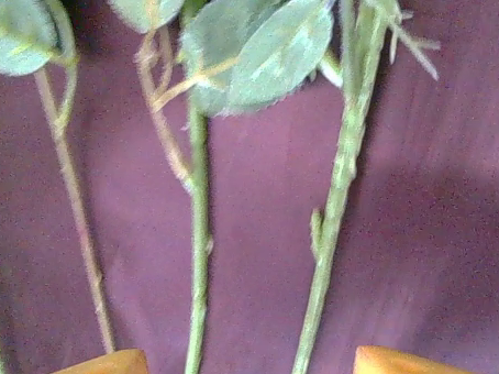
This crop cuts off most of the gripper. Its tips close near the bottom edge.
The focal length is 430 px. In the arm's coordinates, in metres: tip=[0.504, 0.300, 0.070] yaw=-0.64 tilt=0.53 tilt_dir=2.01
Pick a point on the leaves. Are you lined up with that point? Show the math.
Leaves: at (254, 51)
Where the gripper would land: (319, 290)
Offset right in the image ≈ -0.011 m
Offset up in the image ≈ 0.070 m
Image right, in the arm's axes = (cos(yaw), sin(yaw)) = (cos(-0.64), sin(-0.64)) = (0.802, -0.597)
Image up, in the arm's axes = (-sin(yaw), cos(yaw)) = (0.597, 0.802)
Move = offset right × image right + offset up × image up = -0.011 × (0.802, -0.597) + 0.070 × (0.597, 0.802) = (0.033, 0.063) m
Goal = tip + move = (0.504, 0.300) + (0.033, 0.063) = (0.537, 0.363) m
Distance to move = √(0.033² + 0.063²) = 0.071 m
Lined up (within 0.02 m)? 0.071 ≥ 0.02, so no
